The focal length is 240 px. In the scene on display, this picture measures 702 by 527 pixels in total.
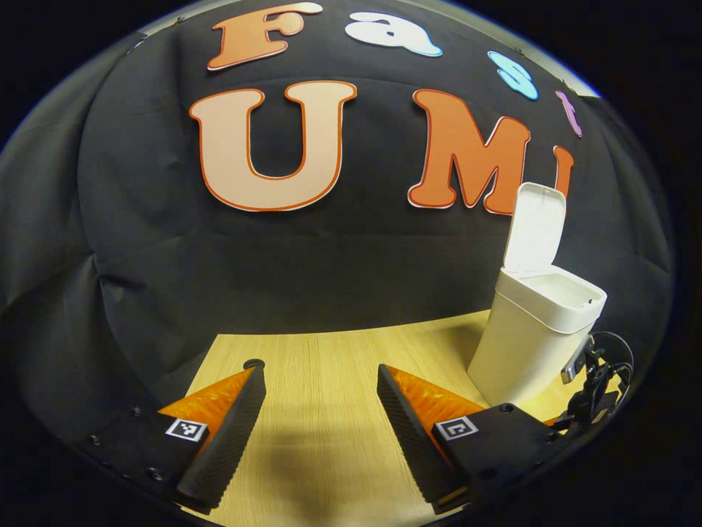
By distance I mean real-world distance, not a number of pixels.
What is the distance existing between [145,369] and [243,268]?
1.386 ft

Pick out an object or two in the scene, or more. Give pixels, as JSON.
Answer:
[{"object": "bin", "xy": [534, 333]}]

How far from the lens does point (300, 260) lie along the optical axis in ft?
1.666

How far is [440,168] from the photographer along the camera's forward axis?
45.7 cm

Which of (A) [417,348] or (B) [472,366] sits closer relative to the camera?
(B) [472,366]

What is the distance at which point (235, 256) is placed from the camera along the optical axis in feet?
1.542

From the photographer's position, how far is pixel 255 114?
1.099ft

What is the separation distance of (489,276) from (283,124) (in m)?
0.732

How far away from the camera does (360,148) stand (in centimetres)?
41.1

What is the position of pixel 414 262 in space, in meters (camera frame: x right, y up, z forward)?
(0.159, 0.004, 0.573)

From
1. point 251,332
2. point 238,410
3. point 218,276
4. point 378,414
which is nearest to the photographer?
point 238,410

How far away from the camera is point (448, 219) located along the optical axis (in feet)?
1.772

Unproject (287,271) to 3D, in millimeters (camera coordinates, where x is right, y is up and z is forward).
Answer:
(-142, -21, 514)

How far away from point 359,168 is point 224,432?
1.572 feet

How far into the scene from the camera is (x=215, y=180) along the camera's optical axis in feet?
1.236

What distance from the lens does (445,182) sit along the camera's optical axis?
47.7 centimetres

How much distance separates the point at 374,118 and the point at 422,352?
2.151ft

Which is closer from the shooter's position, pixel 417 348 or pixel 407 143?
pixel 407 143
